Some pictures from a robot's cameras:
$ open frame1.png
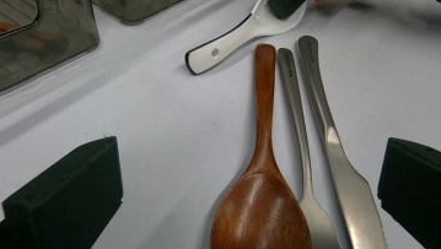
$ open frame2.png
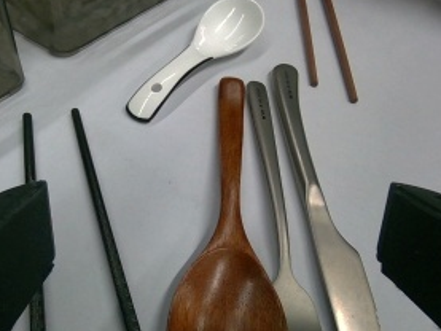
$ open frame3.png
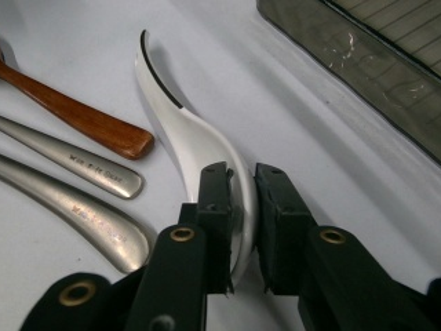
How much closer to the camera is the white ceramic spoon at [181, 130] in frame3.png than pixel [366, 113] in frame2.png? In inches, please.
4.7
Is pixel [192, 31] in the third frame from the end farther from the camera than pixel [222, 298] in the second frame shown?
yes
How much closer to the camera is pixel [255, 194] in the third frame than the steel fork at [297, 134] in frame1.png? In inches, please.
2.8
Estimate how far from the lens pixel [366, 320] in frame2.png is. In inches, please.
5.6
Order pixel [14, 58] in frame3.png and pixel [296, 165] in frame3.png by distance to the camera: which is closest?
pixel [296, 165] in frame3.png
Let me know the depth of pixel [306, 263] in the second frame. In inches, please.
6.2
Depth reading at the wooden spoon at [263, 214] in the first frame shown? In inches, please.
4.4
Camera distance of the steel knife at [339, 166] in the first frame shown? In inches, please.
5.9
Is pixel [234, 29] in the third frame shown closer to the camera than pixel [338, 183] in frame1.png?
no
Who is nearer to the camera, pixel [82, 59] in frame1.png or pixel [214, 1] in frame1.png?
pixel [82, 59] in frame1.png
